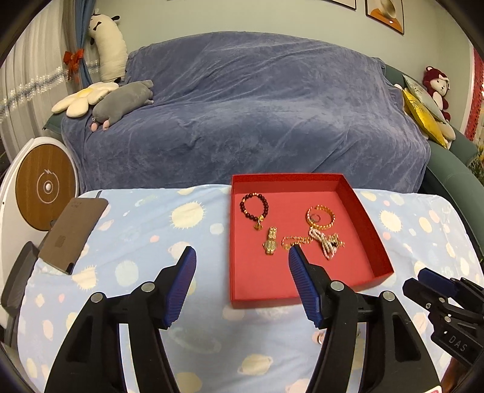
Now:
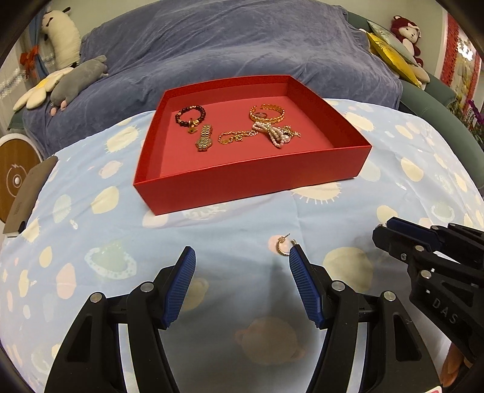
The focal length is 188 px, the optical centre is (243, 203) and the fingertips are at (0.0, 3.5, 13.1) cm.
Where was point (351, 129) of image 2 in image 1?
[384, 254]
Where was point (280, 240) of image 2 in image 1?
[319, 335]
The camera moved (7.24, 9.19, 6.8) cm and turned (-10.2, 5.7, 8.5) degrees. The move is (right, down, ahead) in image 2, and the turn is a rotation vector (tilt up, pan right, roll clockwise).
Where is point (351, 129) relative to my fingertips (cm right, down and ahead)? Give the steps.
Match in image 1: (384, 254)
Lens distortion: too large to triangulate
Depth ≈ 18.5 cm
Right of the camera ≈ 12.9 cm
Down from the camera ≈ -8.8 cm
From the fingertips = (right, down, depth) - fingertips = (12.9, -8.8, 18.5) - (0.0, 3.5, 13.1) = (12.9, -12.3, 5.4) cm
Between the fingers? no
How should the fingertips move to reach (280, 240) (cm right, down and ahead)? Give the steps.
Match in image 1: (319, 335)
Lens distortion: too large to triangulate
Depth ≈ 16.0 cm
Right of the camera ≈ 3.3 cm
Down from the camera ≈ 3.2 cm
From the fingertips = (right, down, depth) - fingertips = (3.3, 3.2, 16.0) - (0.0, 3.5, 13.1) = (3.3, -0.3, 2.9) cm
Between the fingers? no
